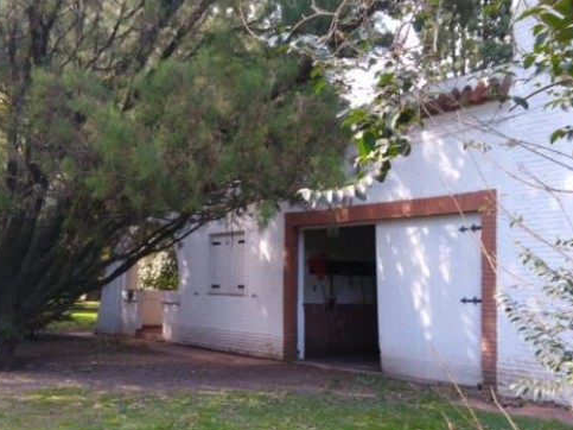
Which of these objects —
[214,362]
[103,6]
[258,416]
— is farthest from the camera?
[214,362]

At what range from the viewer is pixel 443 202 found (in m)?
12.3

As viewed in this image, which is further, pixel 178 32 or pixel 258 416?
pixel 178 32

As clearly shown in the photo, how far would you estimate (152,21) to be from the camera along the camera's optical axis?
472 inches

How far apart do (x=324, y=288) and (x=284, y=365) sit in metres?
1.98

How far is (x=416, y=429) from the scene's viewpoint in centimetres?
847

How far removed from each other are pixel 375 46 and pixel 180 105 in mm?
5778

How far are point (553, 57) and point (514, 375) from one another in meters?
8.27

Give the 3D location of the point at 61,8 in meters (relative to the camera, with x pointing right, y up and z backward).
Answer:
(-3.04, 2.77, -11.85)

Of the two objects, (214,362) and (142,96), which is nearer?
(142,96)

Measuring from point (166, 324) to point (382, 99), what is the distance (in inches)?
658

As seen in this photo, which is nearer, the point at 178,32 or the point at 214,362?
the point at 178,32

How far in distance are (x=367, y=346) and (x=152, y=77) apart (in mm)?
8210

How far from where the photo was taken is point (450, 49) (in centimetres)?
648

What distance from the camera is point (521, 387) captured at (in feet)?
12.2

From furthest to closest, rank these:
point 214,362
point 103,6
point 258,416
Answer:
point 214,362 → point 103,6 → point 258,416

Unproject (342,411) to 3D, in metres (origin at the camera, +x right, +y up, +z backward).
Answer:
(0.62, -2.17, -9.73)

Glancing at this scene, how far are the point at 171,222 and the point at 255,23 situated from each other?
10.9 ft

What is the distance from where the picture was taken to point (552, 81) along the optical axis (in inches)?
136

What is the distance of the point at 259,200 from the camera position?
11992mm

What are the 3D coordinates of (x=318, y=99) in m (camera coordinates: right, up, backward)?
(0.42, 1.53, -11.73)

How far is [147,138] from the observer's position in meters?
10.7

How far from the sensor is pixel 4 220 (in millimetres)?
13102
